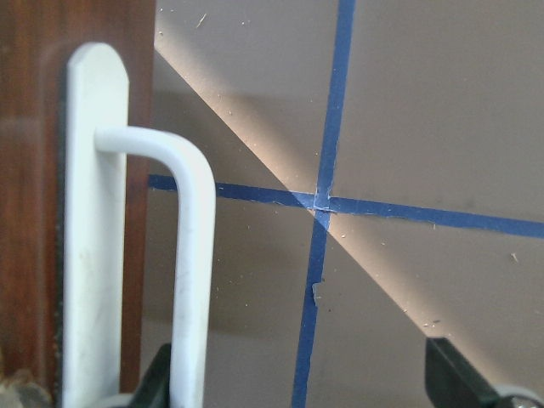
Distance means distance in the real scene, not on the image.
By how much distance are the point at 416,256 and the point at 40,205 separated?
21.6 cm

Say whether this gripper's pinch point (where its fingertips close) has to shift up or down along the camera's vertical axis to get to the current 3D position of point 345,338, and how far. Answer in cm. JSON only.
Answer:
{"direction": "down", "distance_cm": 3.2}

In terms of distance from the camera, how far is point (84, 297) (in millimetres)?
115

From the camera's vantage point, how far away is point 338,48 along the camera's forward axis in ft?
0.807

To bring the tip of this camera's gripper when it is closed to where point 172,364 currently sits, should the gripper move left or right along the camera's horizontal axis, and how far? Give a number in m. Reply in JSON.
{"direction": "left", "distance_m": 0.041}

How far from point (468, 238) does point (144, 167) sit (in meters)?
0.203

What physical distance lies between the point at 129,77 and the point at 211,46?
14.0 centimetres

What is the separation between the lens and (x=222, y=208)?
266 mm

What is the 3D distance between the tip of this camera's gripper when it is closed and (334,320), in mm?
110

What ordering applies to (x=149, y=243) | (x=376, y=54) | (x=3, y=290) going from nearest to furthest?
(x=3, y=290), (x=376, y=54), (x=149, y=243)

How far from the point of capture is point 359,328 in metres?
0.263

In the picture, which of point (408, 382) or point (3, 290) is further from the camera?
point (408, 382)

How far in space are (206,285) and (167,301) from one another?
0.594ft

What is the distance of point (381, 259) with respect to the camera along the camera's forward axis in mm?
256

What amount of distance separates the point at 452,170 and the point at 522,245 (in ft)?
0.209

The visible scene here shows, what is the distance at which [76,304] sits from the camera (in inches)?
4.48

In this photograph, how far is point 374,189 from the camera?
0.252m

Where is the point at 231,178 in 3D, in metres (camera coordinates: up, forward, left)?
(0.018, 0.263, 0.028)

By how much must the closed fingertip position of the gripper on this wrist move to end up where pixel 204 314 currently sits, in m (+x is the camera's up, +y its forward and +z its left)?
(0.027, -0.048, 0.032)

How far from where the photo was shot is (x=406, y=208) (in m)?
0.251

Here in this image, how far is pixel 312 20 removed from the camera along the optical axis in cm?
24.6

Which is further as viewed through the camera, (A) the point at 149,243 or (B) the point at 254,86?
(A) the point at 149,243

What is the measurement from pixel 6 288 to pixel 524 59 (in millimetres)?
278

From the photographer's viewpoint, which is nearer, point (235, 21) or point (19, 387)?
point (19, 387)

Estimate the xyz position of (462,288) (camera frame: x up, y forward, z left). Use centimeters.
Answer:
(-5.3, 25.2, -12.1)

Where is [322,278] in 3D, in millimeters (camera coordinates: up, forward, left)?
(-48, 262, -33)

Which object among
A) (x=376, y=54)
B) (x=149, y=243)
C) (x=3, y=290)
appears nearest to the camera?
(x=3, y=290)
